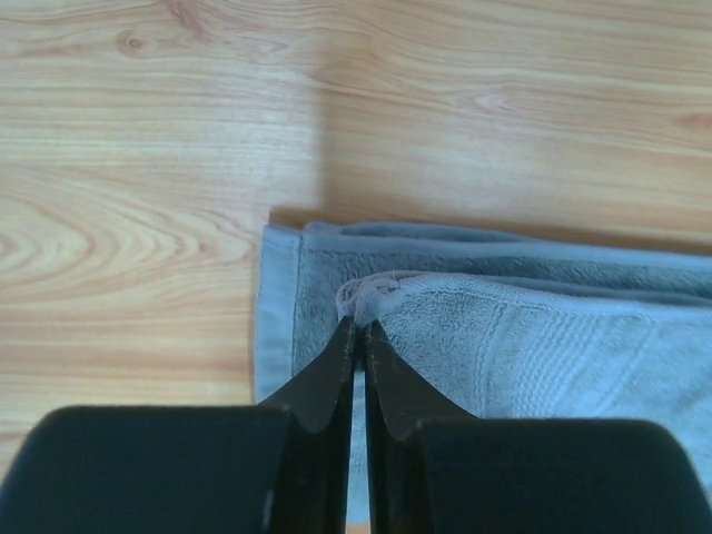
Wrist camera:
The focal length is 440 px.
does the point at (203, 462) exceed 72 millimetres in distance from the camera Answer: No
does the point at (683, 421) exceed 400 millimetres in distance from the camera Answer: No
does the point at (323, 382) exceed 50 millimetres in distance from the camera Answer: Yes
does the point at (554, 77) exceed 300 millimetres in distance from the camera Answer: No
does the point at (573, 131) exceed 240 millimetres in distance from the camera Answer: No
